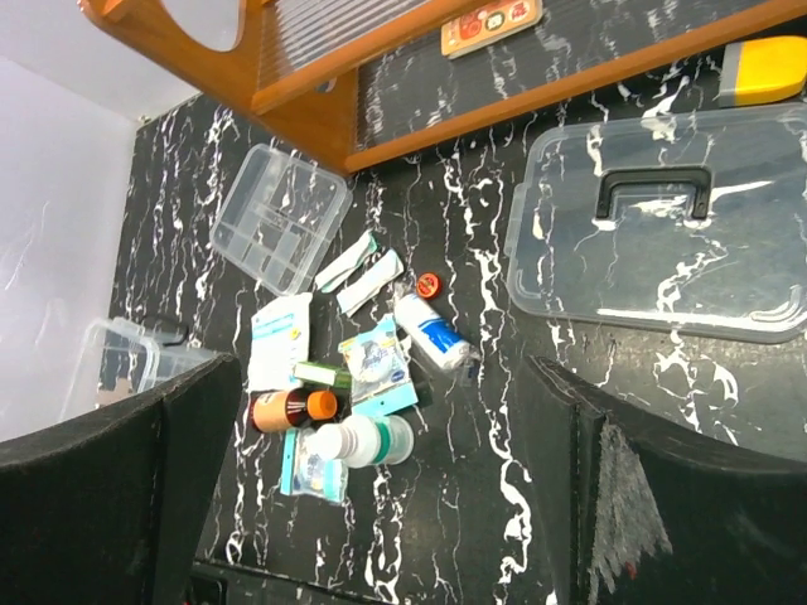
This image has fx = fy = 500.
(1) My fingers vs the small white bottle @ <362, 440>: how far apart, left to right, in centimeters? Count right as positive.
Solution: -2.6
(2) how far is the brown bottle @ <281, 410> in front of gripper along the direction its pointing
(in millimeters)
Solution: 167
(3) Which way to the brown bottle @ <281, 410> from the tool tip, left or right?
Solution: left
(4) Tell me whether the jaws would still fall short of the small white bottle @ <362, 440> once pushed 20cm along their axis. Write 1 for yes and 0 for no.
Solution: 0
